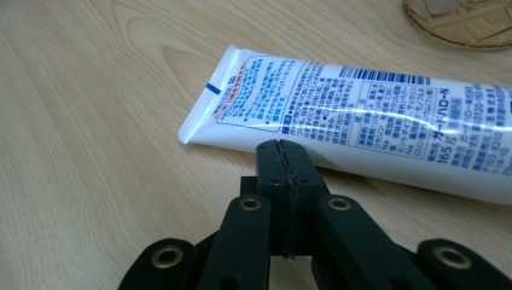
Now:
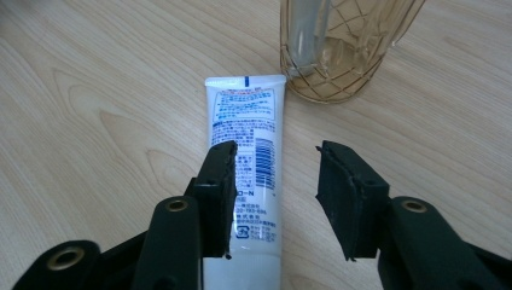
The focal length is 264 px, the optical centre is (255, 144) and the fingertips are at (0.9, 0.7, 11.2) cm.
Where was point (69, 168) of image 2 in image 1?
[121, 109]
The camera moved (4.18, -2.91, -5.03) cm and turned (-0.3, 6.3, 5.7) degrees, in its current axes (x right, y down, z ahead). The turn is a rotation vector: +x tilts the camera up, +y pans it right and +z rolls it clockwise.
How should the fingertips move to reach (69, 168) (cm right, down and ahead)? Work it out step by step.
Same point in image 1: (121, 109)
Lens distortion: small
Corrected for the turn = (121, 109) rotated by (0.3, -6.3, -5.7) degrees = (79, 121)
Disparity in y = 121 - 168 = -47 px
Pixels from centre = 121 - 144 = -23 px
Depth = (focal length * move down - pixels from centre * move ahead) / disparity = (264 * (-2.91) - (-23) * (-5.03)) / (-47) = (-768.24 - 115.69) / (-47) = -883.93 / (-47) = 18.8 cm
Right of the camera ~ -13.4 cm
Down from the camera ~ 1.7 cm
Offset = (right, down, depth) - fingertips = (-13.4, 1.7, 18.8) - (0.9, 0.7, 11.2) = (-14.3, 1.0, 7.6) cm
Would the fingertips close on that exact spot? no
